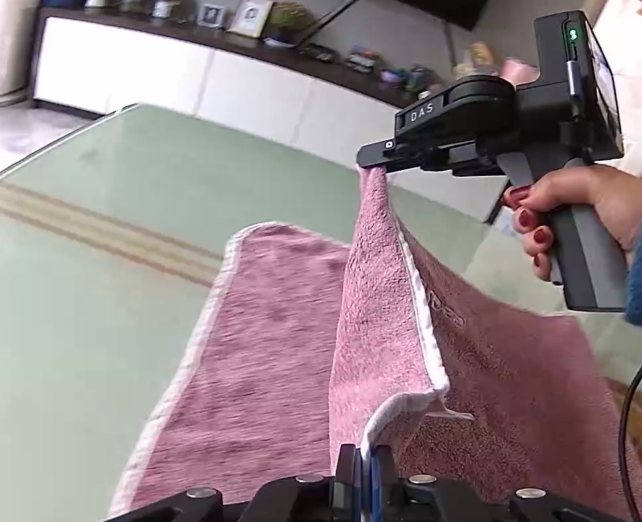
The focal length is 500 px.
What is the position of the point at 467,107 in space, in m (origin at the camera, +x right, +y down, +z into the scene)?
(0.078, -0.086, 0.258)

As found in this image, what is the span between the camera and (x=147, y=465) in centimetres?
21.4

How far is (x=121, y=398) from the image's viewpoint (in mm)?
245

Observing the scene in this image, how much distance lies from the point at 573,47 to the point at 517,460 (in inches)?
9.99

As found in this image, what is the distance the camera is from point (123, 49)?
160.7cm

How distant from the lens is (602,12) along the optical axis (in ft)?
7.34

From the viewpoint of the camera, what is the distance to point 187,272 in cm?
35.9

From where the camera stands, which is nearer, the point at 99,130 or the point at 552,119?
the point at 552,119

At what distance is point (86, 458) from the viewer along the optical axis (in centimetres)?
20.6

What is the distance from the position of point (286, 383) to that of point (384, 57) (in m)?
1.77

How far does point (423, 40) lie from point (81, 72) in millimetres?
1290

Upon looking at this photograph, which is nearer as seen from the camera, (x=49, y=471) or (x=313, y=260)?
(x=49, y=471)

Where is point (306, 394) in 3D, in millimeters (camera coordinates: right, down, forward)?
(-9, 76, 280)

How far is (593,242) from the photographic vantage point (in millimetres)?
231

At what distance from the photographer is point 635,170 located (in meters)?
2.09

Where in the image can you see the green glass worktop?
(16,306)

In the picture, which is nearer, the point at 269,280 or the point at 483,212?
the point at 269,280

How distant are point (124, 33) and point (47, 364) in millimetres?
1700
